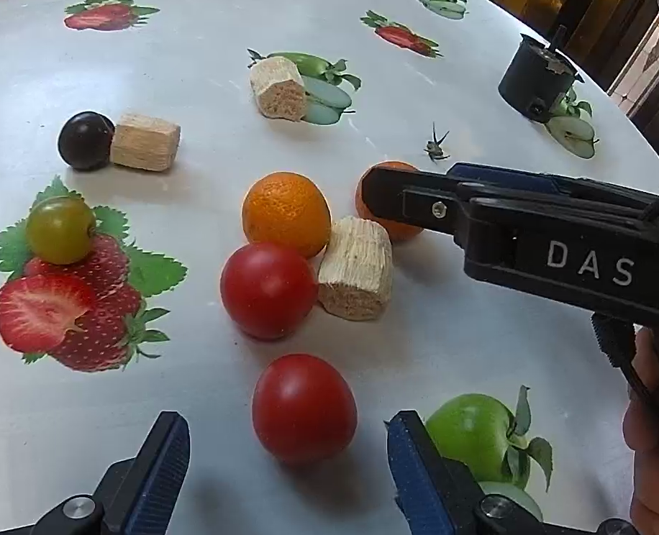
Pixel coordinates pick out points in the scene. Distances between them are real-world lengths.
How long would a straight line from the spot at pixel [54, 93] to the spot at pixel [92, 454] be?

202 millimetres

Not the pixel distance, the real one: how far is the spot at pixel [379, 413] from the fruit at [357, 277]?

49 millimetres

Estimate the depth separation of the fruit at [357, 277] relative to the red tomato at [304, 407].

35 millimetres

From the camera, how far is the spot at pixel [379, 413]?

151 millimetres

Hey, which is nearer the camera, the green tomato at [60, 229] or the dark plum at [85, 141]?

The green tomato

